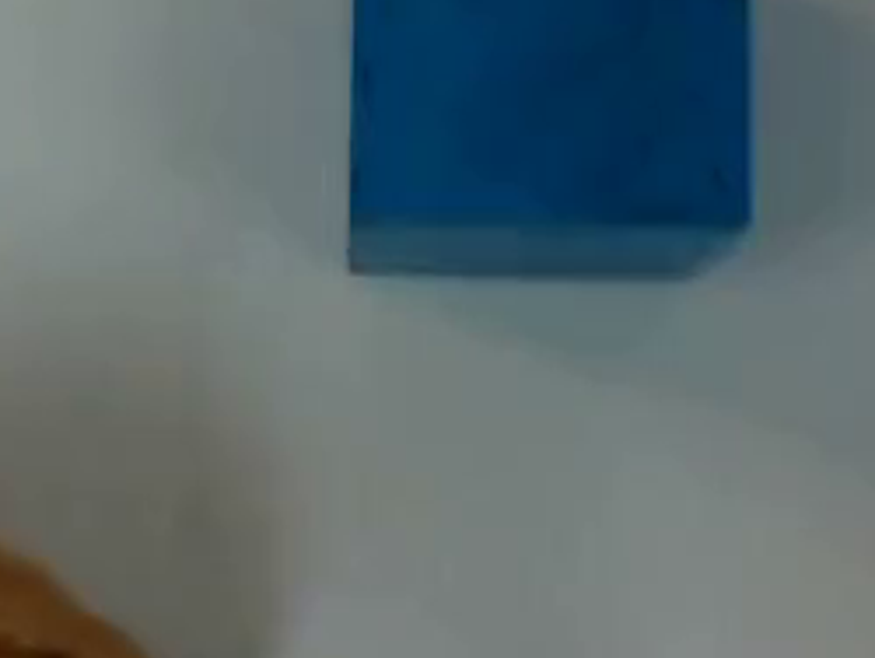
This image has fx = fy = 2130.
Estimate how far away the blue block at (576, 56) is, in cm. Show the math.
Real span ≈ 4.8 cm
Edge pixels: (355, 56), (750, 56)
Apparent span = 750 - 355 = 395 px
Distance from the camera = focal length · real span / apparent span = 2130 · 4.8 / 395 = 25.9 cm
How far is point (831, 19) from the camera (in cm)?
30.6
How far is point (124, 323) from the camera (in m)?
0.307
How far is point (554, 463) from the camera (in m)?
0.301
